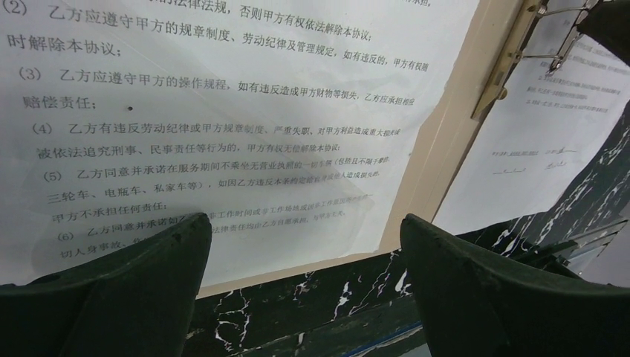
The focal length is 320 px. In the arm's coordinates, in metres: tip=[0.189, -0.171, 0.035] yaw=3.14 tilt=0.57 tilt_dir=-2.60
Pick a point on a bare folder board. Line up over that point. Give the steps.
Bare folder board: at (449, 128)
Going straight down, the gripper lands at: (285, 197)
Error right in the image ≈ 0.111 m
Error up in the image ≈ 0.015 m
Image right, in the arm's axes = (cos(yaw), sin(yaw)) = (cos(3.14), sin(3.14)) = (-1.000, 0.002)
Image up, in the arm's axes = (-sin(yaw), cos(yaw)) = (-0.002, -1.000)
Move = error right * image right + error up * image up = 0.111 * (-1.000, 0.002) + 0.015 * (-0.002, -1.000) = (-0.111, -0.015) m
New position = tip + move = (0.189, -0.171) + (-0.111, -0.015) = (0.078, -0.186) m
Distance to move = sqrt((-0.111)^2 + (-0.015)^2) = 0.112 m
Lined up already (within 0.02 m)? 0.112 >= 0.02, so no
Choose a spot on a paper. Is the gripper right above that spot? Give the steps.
Paper: at (547, 126)
Going straight down, the gripper lands at: (285, 197)
Error right in the image ≈ 0.232 m
Error up in the image ≈ -0.009 m (measured in the arm's xy plane; from this camera angle, the point appears above the landing spot)
Image right, in the arm's axes = (cos(yaw), sin(yaw)) = (cos(3.14), sin(3.14)) = (-1.000, 0.002)
Image up, in the arm's axes = (-sin(yaw), cos(yaw)) = (-0.002, -1.000)
Move = error right * image right + error up * image up = 0.232 * (-1.000, 0.002) + (-0.009) * (-0.002, -1.000) = (-0.232, 0.009) m
New position = tip + move = (0.189, -0.171) + (-0.232, 0.009) = (-0.043, -0.162) m
Distance to move = sqrt((-0.232)^2 + 0.009^2) = 0.232 m
Lined up (within 0.02 m)? 0.232 >= 0.02, so no
